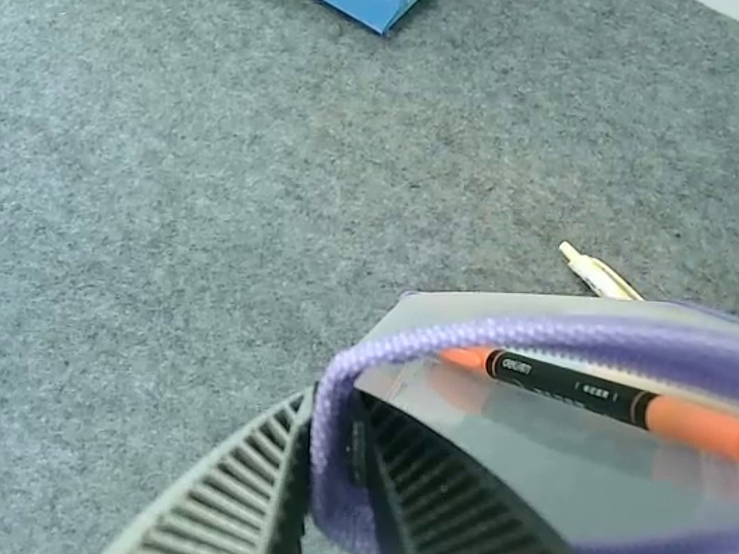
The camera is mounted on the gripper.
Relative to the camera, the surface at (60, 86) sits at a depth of 35.9 cm.
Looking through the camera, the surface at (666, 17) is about 40.6 cm away.
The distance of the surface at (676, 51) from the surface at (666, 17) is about 2.8 cm.
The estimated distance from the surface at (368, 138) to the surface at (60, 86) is 17.3 cm.
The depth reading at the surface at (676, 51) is 39.4 cm.
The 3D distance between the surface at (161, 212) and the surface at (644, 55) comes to 29.9 cm.
